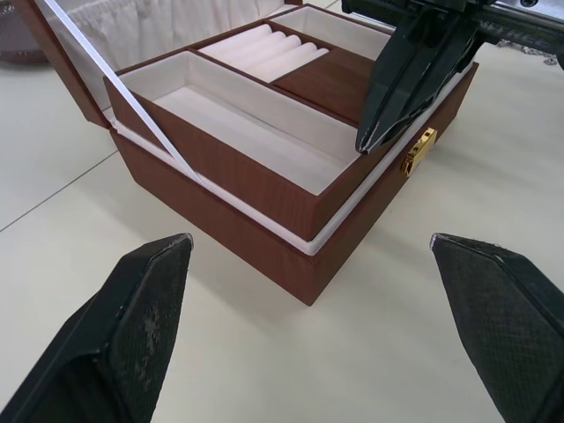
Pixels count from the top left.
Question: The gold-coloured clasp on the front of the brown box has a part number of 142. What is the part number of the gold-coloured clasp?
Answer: 142

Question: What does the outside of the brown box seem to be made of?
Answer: Wood, or a wood-look material

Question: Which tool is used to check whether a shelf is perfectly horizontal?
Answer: A spirit level

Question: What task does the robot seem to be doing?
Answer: Handling a jewelry box with a gripper

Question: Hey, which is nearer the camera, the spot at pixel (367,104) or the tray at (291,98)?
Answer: the spot at pixel (367,104)

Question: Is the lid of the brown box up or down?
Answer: The lid is up, so the box is open.

